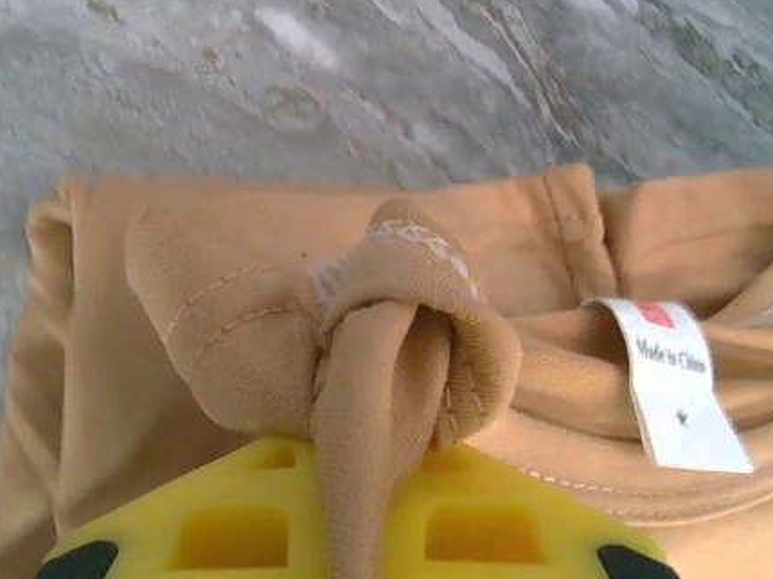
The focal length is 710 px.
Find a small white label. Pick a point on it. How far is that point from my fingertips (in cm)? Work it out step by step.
Where the fingertips would meet: at (354, 471), depth ≈ 9.3 cm
Small white label: at (685, 428), depth ≈ 11.6 cm
Forward = object depth - fingertip depth = 11.6 - 9.3 = 2.3 cm
Right of the fingertips ≈ 5.5 cm
Down from the fingertips ≈ 0.2 cm
Straight-line distance = √(forward² + right² + down²) = √(2.3² + 5.5² + 0.2²) = 6.0 cm
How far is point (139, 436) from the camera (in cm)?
14.4
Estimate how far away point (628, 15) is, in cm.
33.6
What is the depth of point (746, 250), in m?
0.177
